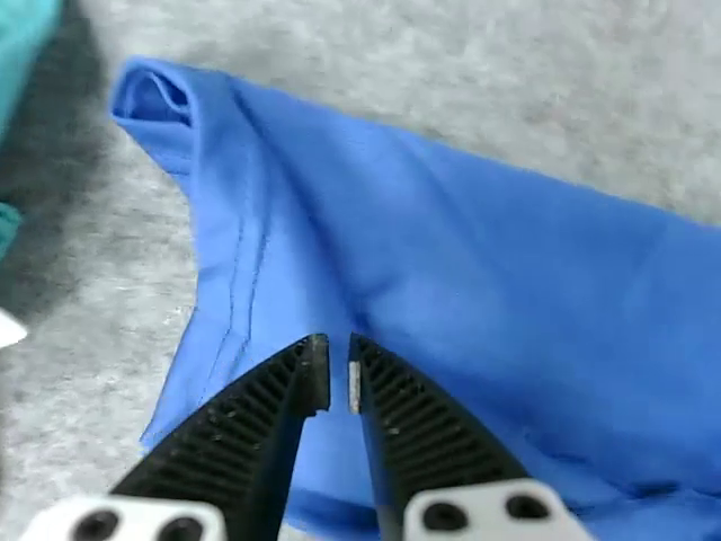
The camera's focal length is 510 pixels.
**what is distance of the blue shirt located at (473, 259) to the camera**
154 mm

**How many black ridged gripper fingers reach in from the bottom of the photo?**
Two

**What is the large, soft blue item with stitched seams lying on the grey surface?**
A piece of fabric or clothing

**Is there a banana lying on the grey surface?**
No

